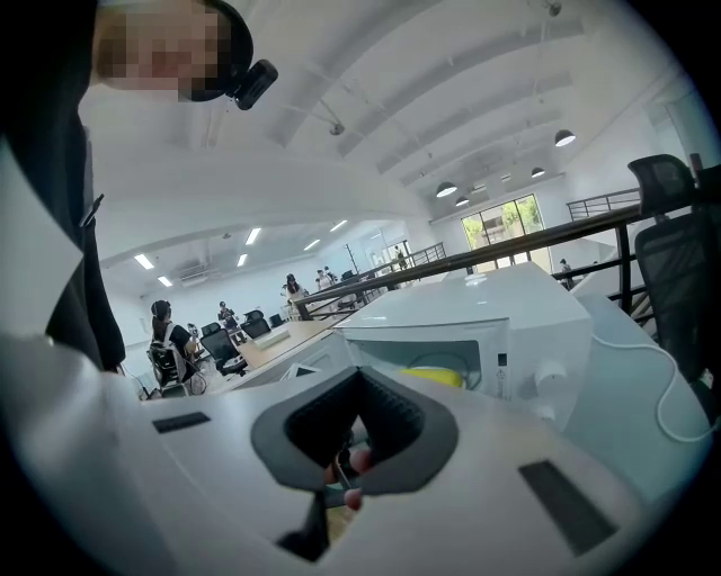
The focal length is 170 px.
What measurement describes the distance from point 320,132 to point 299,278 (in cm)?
398.0

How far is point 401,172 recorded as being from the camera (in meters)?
4.66

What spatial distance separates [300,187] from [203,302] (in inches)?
183.19

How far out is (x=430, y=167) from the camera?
4.52 meters

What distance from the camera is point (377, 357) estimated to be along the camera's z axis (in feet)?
1.55

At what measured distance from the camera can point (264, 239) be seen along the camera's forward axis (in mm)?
4784

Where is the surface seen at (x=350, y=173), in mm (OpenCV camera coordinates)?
(-228, -2623, 3646)

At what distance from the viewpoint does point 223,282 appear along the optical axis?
4.45 m

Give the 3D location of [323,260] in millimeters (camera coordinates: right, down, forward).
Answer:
(-1256, -789, 5717)

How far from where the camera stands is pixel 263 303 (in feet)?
15.91

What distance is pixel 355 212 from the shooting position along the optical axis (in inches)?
136.14

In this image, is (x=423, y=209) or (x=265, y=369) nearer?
(x=265, y=369)

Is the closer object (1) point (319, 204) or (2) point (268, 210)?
(2) point (268, 210)

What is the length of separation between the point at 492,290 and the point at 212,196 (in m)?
2.75

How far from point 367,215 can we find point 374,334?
3922 millimetres

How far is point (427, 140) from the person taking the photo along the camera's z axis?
10.895ft

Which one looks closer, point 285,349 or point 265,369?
point 265,369
